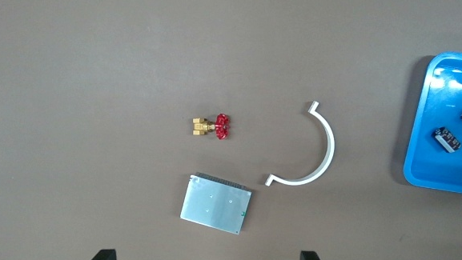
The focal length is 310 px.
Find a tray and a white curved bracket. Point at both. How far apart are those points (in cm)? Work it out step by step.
Tray: pixel (451, 90), depth ≈ 61.3 cm
White curved bracket: pixel (331, 141), depth ≈ 62.2 cm
Offset across the image ≈ 26.0 cm
Depth offset = 62.2 - 61.3 = 0.9 cm
Total distance = √(offset across the image² + depth offset²) = √(26.0² + 0.9²) = 26.0 cm
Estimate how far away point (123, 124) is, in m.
0.67
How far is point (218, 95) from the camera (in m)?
0.65
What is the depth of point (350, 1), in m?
0.60
